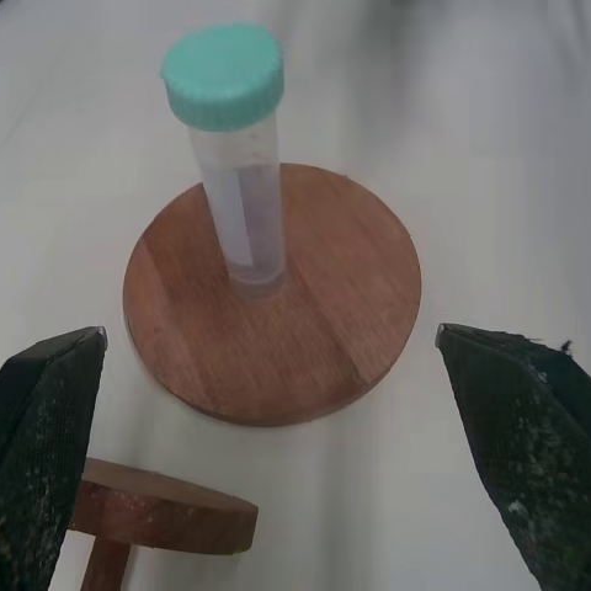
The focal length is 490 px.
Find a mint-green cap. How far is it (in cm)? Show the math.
Position in the image: (223, 74)
Opposite edges: (167, 92), (282, 64)
Span in pixels = √((282 - 167)² + (92 - 64)²) = 118 px
Physical span ≈ 3.1 cm
Depth = focal length × physical span / span in pixels = 490 × 3.1 / 118 = 12.9 cm
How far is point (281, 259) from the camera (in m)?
0.208
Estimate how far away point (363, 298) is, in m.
0.214
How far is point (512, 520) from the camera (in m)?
0.076
